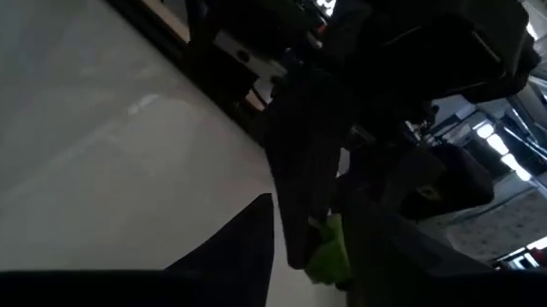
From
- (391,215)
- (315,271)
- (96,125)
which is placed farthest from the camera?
(96,125)

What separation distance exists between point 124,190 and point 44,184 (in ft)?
0.202

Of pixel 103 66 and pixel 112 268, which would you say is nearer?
pixel 112 268

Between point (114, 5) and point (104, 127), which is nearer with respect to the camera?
point (104, 127)

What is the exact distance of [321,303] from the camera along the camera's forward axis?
1.278 feet

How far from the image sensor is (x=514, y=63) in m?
0.129

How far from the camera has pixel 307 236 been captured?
125 millimetres

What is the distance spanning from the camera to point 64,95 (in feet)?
0.984

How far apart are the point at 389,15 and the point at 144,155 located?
0.273 meters

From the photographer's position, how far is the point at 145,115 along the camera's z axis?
1.203ft

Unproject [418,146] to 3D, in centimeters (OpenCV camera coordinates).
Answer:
(7.6, -0.4, 16.1)

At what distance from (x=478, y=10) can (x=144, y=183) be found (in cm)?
29.2

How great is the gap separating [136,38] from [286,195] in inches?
16.53

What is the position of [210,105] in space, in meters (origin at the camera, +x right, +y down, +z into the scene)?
(-0.099, -0.077, 0.493)

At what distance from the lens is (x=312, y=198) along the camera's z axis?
0.128 meters

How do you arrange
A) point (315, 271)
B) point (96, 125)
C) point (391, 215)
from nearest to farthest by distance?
point (391, 215)
point (315, 271)
point (96, 125)

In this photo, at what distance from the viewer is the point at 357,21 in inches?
6.36

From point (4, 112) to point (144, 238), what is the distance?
0.485ft

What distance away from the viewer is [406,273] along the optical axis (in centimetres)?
6.2

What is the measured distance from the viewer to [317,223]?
4.90 inches

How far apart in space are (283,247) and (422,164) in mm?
278

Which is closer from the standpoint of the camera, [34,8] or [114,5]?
[34,8]

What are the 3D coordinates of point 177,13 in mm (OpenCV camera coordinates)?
(-186, -270, 600)
